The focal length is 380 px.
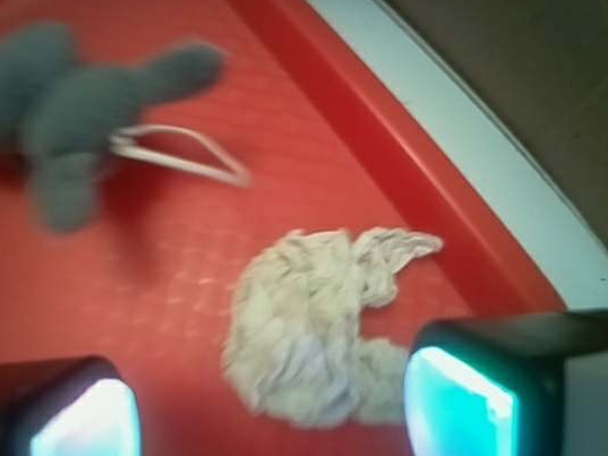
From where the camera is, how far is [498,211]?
0.14 meters

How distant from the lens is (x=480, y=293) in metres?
0.11

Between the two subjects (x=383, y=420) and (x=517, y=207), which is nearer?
(x=383, y=420)

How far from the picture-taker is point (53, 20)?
147 millimetres

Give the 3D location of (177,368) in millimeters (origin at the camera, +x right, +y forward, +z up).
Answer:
(-37, 105, -41)

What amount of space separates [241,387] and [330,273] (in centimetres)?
3.7

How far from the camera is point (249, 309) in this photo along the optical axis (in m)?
0.09

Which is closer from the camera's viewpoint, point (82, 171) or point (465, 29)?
point (82, 171)

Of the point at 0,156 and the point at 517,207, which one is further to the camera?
the point at 517,207

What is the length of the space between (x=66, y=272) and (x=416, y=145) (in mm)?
116

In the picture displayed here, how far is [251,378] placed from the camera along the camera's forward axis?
0.09 meters

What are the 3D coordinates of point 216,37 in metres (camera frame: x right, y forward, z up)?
(-0.034, 0.147, 0.076)

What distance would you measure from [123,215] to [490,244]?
0.11 m

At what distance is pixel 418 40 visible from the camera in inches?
6.19

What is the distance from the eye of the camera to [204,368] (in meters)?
0.10

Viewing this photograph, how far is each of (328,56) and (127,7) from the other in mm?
93

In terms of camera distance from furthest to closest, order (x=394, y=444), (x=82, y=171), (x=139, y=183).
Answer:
(x=139, y=183), (x=394, y=444), (x=82, y=171)

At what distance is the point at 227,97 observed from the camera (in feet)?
0.45

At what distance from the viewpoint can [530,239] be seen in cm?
13.3

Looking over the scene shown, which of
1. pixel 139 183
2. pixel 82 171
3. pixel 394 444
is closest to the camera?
pixel 82 171

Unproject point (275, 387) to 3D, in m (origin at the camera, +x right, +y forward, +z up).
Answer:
(-0.006, 0.083, -0.036)

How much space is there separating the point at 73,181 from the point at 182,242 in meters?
0.04

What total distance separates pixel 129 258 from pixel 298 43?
9.3 cm
